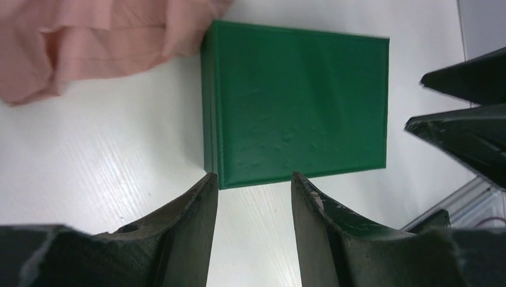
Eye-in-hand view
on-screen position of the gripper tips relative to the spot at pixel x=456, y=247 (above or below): above
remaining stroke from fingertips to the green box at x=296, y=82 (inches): 6.2
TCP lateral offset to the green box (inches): right 1.8
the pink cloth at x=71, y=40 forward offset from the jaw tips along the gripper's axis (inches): 5.8
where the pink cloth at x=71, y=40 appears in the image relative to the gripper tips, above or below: above
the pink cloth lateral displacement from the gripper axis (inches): left 6.7
